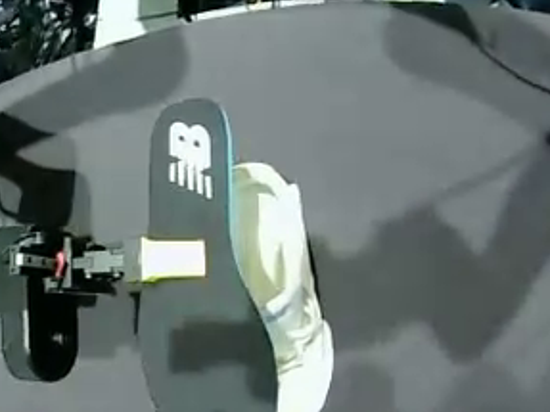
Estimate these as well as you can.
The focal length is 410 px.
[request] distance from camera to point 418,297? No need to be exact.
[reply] roughly 18 inches
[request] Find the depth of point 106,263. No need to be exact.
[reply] roughly 9 inches
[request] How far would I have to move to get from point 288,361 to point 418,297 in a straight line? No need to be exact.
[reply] roughly 7 inches
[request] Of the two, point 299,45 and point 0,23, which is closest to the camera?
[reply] point 299,45
